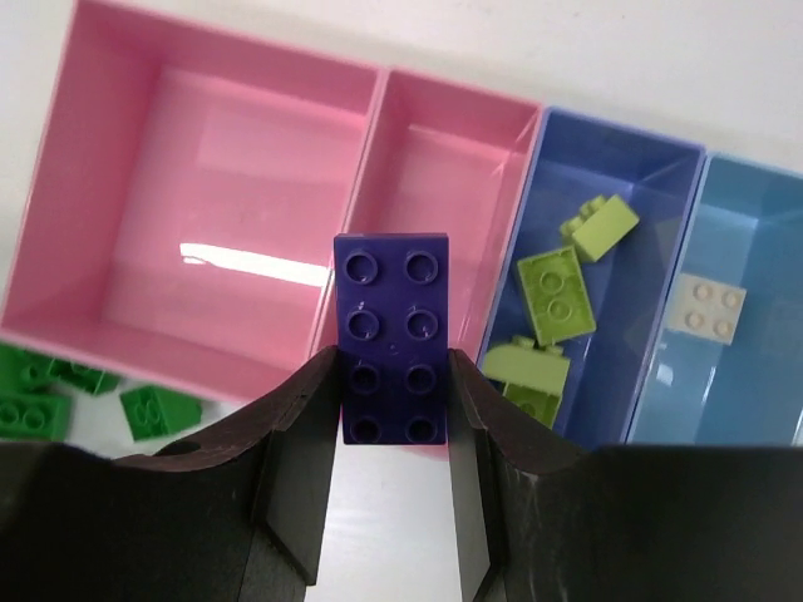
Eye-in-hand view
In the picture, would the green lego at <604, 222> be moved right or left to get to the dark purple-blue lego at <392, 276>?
left
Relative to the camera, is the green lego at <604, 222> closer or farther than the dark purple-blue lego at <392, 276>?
farther
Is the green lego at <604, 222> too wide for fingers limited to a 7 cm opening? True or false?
false
